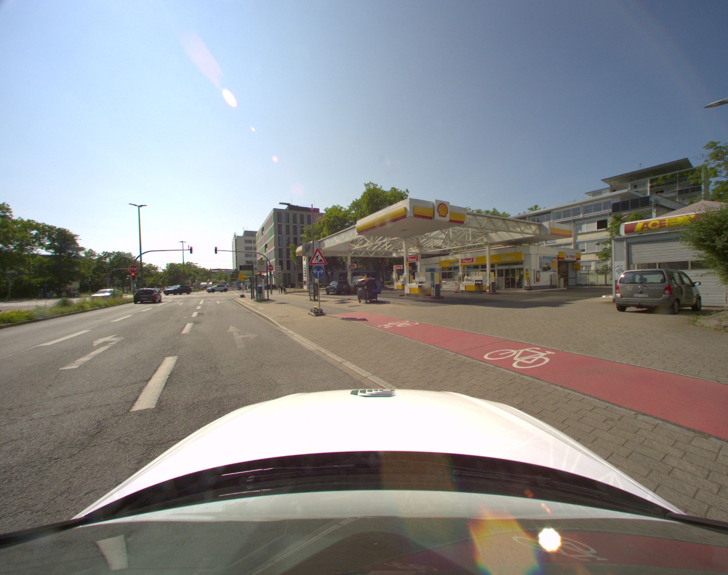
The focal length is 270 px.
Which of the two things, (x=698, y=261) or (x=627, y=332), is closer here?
(x=627, y=332)

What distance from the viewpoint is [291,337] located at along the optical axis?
812 cm

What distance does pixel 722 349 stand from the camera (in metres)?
4.80

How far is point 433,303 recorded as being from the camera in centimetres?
1534

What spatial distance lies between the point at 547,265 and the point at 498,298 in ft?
41.0

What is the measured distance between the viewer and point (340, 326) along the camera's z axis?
9391mm

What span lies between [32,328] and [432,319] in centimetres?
1544

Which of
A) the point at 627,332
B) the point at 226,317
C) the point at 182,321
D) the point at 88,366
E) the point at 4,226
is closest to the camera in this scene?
the point at 88,366

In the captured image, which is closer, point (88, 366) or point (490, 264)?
point (88, 366)

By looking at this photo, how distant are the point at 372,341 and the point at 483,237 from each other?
26262 millimetres

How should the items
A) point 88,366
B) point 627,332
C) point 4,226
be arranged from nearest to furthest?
point 88,366
point 627,332
point 4,226

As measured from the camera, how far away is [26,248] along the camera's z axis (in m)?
52.4

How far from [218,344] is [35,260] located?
81470mm

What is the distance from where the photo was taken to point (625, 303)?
1039 centimetres

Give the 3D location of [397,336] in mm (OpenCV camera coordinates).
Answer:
(758, 1338, 7240)

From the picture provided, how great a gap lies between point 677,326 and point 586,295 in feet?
45.6

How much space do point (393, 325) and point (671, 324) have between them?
23.9 feet

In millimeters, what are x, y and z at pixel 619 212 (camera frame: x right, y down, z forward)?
(31385, -9091, 34140)

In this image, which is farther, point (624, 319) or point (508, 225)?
point (508, 225)

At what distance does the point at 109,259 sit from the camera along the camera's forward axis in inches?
3055

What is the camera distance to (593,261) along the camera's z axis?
1444 inches

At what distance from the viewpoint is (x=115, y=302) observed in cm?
2373

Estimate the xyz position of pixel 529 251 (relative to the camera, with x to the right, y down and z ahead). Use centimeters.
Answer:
(1513, -324, 2579)
